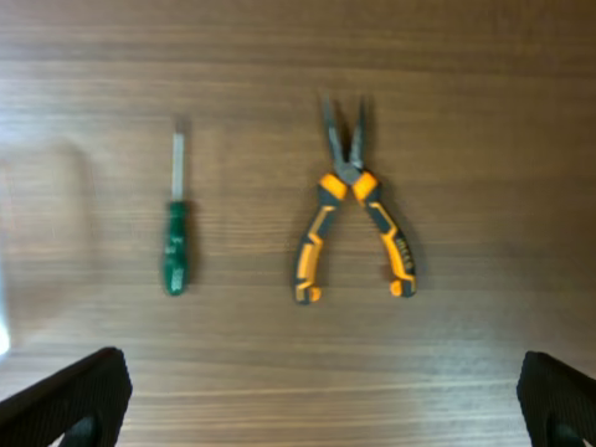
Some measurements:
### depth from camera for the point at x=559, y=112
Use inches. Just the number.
11.7

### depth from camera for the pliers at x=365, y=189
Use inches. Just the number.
11.6

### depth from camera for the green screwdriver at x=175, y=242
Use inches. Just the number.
12.3

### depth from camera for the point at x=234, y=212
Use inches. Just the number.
12.6

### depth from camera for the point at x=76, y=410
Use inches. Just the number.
3.1

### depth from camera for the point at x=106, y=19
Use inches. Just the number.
11.8

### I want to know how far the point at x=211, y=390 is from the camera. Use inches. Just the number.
13.5

